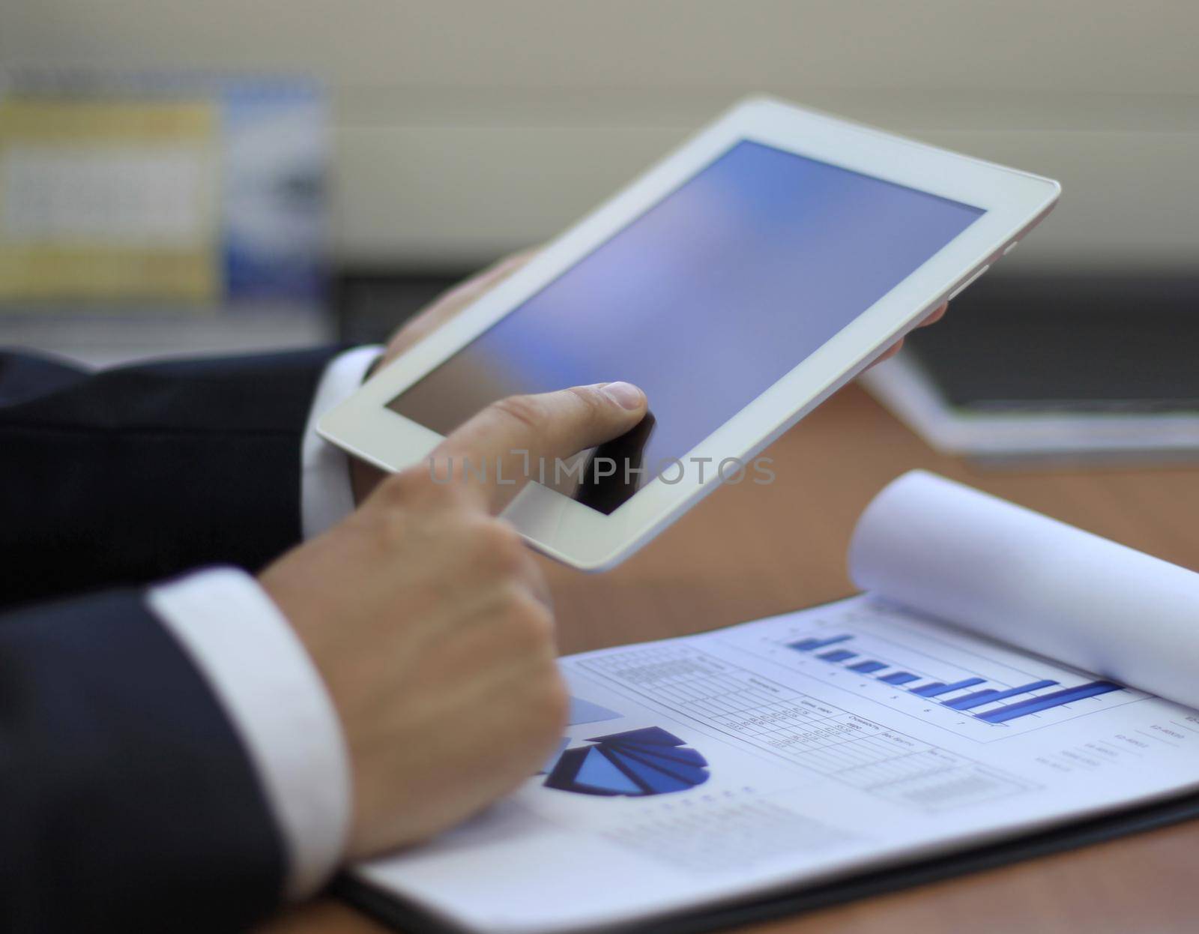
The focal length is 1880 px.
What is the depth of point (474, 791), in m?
0.579
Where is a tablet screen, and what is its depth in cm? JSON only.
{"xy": [699, 303], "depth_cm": 75.2}
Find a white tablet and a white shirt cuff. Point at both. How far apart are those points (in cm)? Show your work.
White tablet: at (703, 314), depth ≈ 74.4 cm
White shirt cuff: at (270, 711), depth ≈ 55.5 cm
Gap across the image ≈ 19.2 cm
Depth gap = 74.4 − 55.5 = 18.9 cm
Distance = √(gap across the image² + depth gap²) = √(19.2² + 18.9²) = 26.9 cm
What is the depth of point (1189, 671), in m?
0.662
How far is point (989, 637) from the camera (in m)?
0.730
